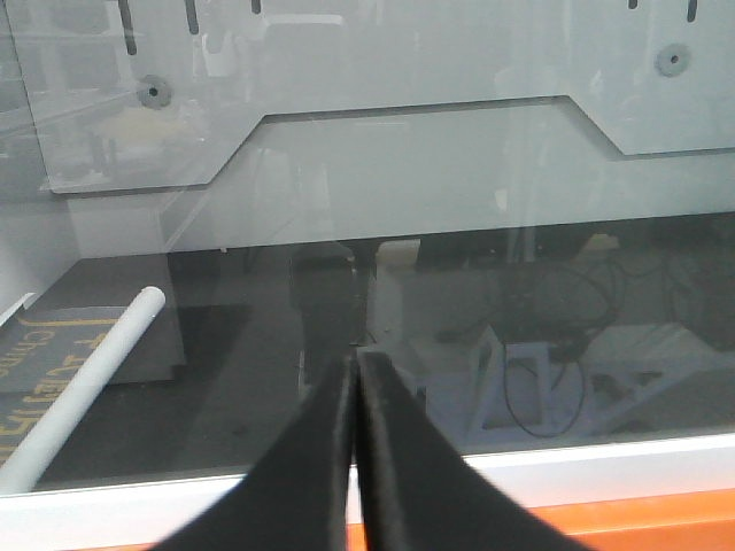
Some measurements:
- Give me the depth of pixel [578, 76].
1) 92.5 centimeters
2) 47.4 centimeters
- 1) 92.5 centimeters
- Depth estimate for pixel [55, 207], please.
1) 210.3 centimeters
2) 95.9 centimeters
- 2) 95.9 centimeters
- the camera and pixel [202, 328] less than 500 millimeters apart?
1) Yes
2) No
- 2) No
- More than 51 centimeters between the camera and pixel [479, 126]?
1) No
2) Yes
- 2) Yes
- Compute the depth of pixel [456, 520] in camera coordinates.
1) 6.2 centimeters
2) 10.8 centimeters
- 1) 6.2 centimeters
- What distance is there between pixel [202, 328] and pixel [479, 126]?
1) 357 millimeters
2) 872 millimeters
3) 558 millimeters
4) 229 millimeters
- 3) 558 millimeters
